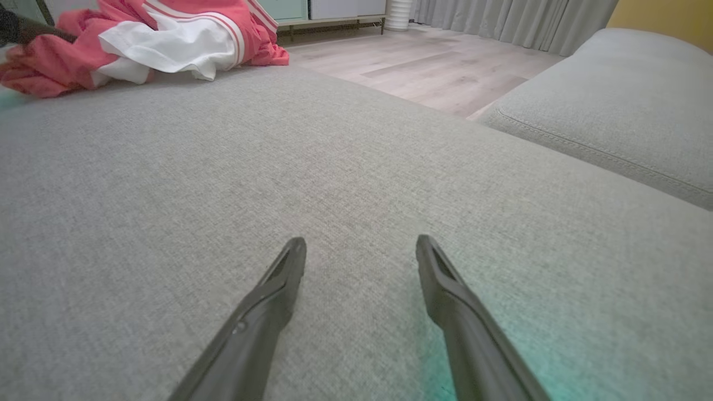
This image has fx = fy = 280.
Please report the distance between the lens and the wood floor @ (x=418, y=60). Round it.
The z-distance from the camera to the wood floor @ (x=418, y=60) is 195 centimetres.
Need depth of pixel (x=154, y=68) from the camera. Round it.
Seen from the camera, pixel (x=154, y=68) lies at a depth of 27 centimetres.
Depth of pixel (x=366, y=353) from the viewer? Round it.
The z-distance from the camera to pixel (x=366, y=353) is 9 centimetres.
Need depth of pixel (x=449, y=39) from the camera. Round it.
The depth of pixel (x=449, y=39) is 272 centimetres.
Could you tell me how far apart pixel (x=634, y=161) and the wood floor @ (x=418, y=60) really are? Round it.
In the real scene, pixel (x=634, y=161) and the wood floor @ (x=418, y=60) are separated by 196 centimetres, point to point.
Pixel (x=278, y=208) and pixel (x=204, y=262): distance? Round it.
distance from pixel (x=278, y=208) to pixel (x=204, y=262) is roughly 4 centimetres
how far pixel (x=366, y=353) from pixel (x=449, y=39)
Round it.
Measured point to point, pixel (x=366, y=353) and pixel (x=449, y=39) are 336 centimetres apart.
